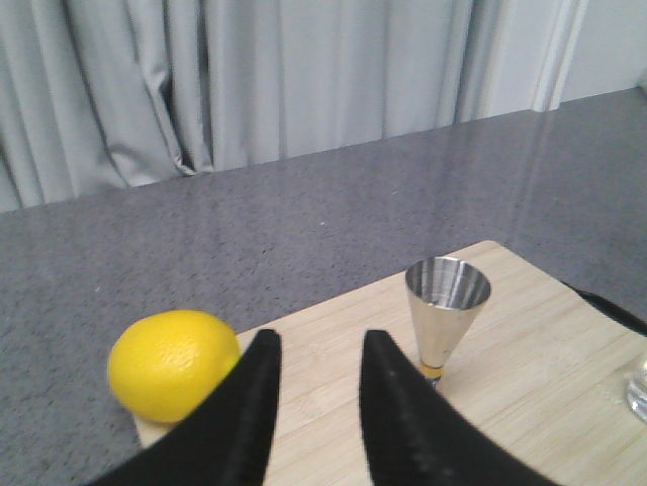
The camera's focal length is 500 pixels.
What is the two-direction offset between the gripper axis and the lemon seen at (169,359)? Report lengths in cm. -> left 9 cm; down 11 cm
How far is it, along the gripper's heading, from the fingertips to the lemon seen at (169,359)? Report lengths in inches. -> approx. 6 in
